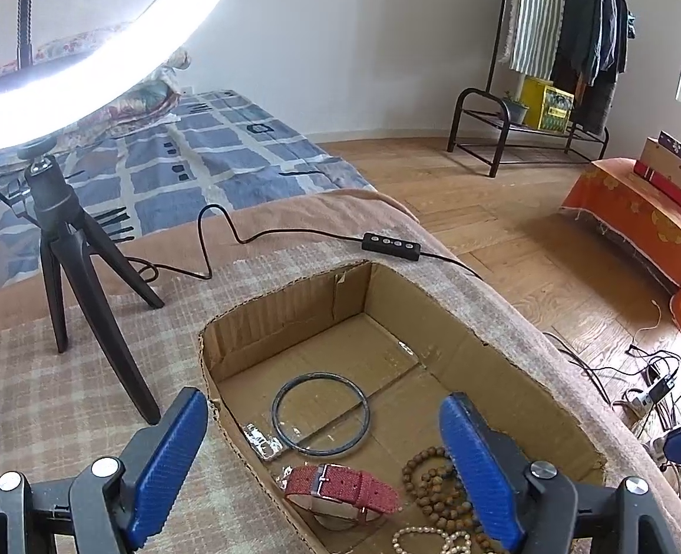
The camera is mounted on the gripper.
What's the range from the camera to the surface at (503, 56), in m? Digits only. -> 1.39
What's the range from the camera to the surface at (101, 470), in m? Digits only. -> 0.06
What's the range from the camera to the surface at (83, 27), in m? Digits only. -> 0.12
What's the range from the camera to the surface at (534, 86), in m? Digits only. -> 1.59
What's the range from the camera to the surface at (519, 23), in m? Digits only. -> 1.26
What's the range from the camera to the surface at (579, 82), in m? Digits only. -> 1.66
What's the camera depth reading for the surface at (66, 437), in m? Digits only. -> 0.21
